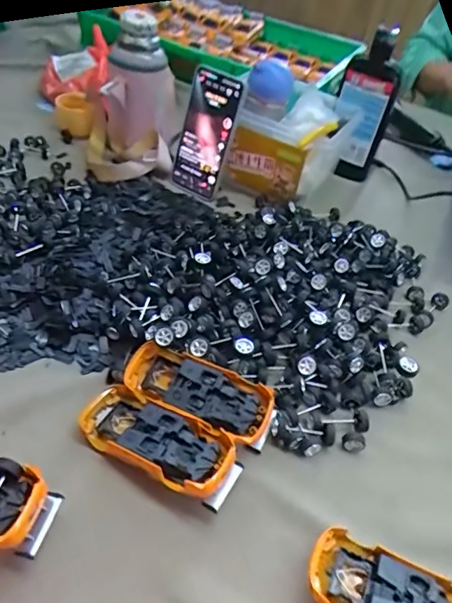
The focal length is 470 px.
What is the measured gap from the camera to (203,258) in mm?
491

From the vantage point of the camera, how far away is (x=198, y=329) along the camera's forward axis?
17.41 inches

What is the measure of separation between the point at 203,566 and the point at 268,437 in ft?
0.385

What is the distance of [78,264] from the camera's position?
502 mm

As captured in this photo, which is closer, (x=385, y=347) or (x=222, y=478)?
(x=222, y=478)

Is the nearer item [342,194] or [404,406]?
[404,406]

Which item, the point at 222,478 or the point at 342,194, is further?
the point at 342,194

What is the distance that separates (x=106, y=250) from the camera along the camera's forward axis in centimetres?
52.4

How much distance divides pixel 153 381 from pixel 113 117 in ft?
1.295

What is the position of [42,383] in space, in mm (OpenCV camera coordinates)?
(-165, 74, 421)

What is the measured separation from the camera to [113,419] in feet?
1.306

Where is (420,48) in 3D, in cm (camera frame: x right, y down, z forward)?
(44.9, -58.5, 108.5)

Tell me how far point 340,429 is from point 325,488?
0.179ft

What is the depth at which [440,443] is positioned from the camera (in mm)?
433

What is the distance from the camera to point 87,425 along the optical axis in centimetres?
38.5

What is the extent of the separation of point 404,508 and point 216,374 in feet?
0.616

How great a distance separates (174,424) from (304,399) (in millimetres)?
131

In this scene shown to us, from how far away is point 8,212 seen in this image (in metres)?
0.549

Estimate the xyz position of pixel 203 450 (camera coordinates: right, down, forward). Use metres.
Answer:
(-0.017, 0.116, 0.364)

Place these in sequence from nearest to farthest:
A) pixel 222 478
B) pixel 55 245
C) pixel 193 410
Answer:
pixel 222 478 → pixel 193 410 → pixel 55 245

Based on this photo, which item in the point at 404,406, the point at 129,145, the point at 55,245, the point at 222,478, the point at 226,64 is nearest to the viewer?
the point at 222,478

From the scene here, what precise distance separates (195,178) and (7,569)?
49.0 centimetres

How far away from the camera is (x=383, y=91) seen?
654mm
